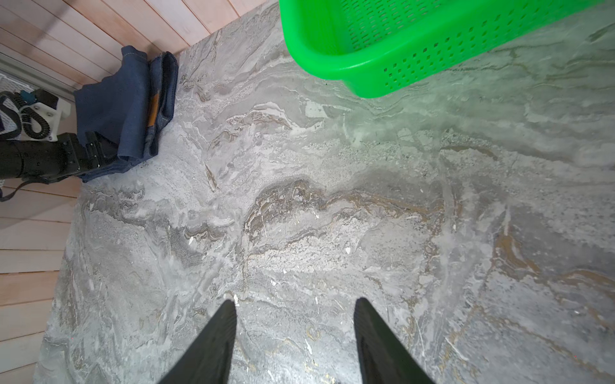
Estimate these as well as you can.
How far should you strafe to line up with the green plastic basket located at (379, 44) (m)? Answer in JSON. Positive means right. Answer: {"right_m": 0.058}
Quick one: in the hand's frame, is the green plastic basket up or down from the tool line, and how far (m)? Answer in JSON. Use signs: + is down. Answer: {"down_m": -0.103}
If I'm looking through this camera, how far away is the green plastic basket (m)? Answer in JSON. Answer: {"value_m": 0.138}
